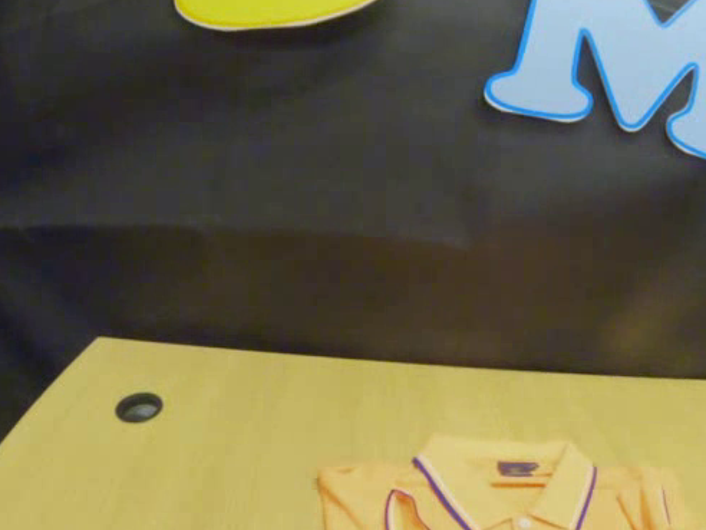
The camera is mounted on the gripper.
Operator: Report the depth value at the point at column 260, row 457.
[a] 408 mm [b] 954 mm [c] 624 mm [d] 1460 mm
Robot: a
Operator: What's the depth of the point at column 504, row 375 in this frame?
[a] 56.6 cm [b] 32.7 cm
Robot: a
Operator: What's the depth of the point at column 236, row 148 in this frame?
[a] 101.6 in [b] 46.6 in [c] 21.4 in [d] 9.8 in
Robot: c
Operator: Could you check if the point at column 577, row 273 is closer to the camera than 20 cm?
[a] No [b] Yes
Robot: a
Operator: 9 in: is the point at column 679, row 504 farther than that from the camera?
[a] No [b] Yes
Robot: b
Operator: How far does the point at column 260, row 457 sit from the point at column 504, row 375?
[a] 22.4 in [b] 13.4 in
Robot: b
